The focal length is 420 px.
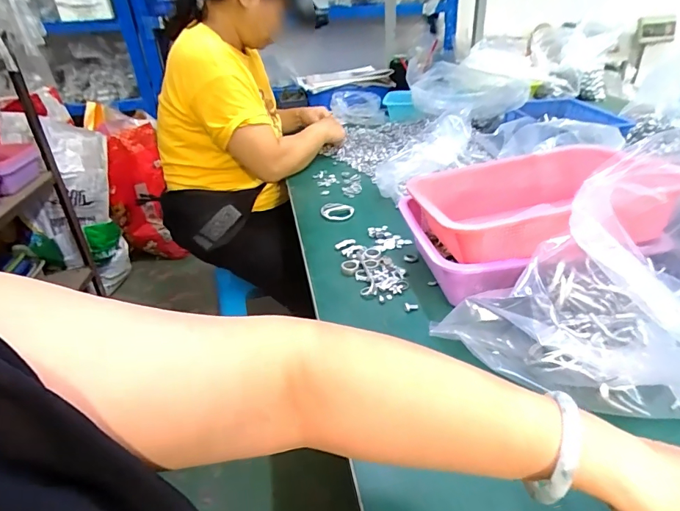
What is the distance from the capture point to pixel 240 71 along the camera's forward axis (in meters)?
0.86

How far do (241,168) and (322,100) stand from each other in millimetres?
562

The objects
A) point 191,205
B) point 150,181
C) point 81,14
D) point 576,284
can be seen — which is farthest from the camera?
point 81,14

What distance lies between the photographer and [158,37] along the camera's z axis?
222.7 centimetres

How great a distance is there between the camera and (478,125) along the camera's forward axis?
1.14m

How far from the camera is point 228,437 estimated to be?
0.24 m

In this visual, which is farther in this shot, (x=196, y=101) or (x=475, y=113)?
(x=475, y=113)

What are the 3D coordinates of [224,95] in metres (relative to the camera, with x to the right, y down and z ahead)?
(-0.230, -0.318, 0.855)

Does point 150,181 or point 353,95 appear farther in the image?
point 150,181

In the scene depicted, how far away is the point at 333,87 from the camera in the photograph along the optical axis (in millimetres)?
1400

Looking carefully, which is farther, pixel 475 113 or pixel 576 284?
pixel 475 113

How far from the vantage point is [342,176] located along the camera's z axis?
0.96m

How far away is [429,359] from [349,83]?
133.1 cm

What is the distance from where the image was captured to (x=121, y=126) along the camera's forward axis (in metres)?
1.78

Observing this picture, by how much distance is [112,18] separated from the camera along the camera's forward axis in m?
2.21

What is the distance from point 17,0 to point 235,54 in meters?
0.71

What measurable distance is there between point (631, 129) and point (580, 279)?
2.720 ft

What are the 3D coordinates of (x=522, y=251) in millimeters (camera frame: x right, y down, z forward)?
(205, -5, 468)

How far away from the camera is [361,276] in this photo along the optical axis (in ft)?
1.98

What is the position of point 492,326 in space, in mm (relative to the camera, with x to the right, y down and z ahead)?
(156, 72, 428)

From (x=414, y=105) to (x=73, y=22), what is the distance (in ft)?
6.76

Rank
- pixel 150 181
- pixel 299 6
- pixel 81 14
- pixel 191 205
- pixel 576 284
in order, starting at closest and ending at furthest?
pixel 576 284 → pixel 191 205 → pixel 299 6 → pixel 150 181 → pixel 81 14

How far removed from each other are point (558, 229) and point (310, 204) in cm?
48.3
